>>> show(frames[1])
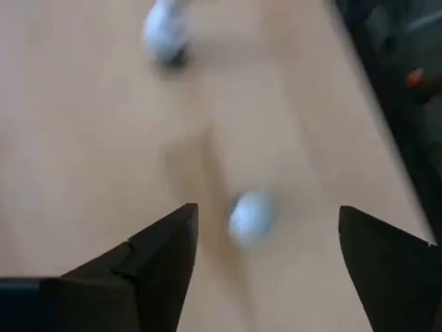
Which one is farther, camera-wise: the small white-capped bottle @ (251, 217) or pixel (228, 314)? pixel (228, 314)
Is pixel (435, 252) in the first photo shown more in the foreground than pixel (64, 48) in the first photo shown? yes
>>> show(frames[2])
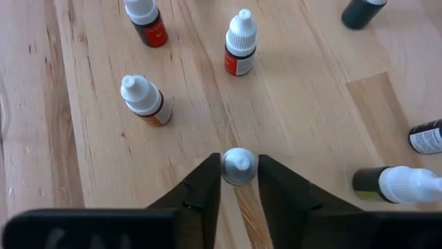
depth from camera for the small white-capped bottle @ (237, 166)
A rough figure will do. approximately 0.10 meters
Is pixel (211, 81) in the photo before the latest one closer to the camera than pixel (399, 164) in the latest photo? no
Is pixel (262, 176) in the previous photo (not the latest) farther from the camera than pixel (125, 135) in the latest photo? yes
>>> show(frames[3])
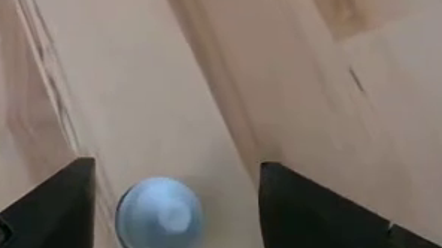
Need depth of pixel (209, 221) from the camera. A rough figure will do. approximately 0.14 meters
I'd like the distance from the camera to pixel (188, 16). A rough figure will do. approximately 0.15 meters
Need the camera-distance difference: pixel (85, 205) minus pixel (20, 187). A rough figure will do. approximately -0.04 meters
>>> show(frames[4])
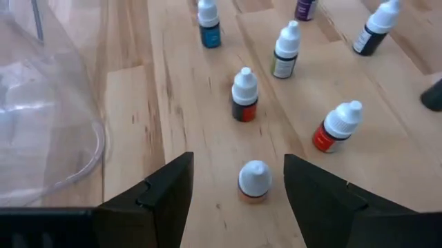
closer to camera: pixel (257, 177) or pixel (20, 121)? pixel (257, 177)
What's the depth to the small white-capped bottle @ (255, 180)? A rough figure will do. approximately 0.11 meters
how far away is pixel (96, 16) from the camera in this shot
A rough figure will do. approximately 0.25 meters
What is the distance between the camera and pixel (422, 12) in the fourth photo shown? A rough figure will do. approximately 0.22 meters
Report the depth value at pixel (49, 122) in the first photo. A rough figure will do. approximately 0.16 meters
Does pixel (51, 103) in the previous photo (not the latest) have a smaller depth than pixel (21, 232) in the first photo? yes
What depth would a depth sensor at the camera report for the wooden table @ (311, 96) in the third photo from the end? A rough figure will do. approximately 0.15 meters
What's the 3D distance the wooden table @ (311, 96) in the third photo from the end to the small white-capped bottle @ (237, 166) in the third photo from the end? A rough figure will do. approximately 0.08 meters
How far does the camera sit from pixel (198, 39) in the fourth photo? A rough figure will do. approximately 0.22 meters
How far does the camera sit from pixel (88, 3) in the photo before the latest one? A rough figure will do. approximately 0.14 meters
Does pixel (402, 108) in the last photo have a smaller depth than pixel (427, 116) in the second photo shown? no
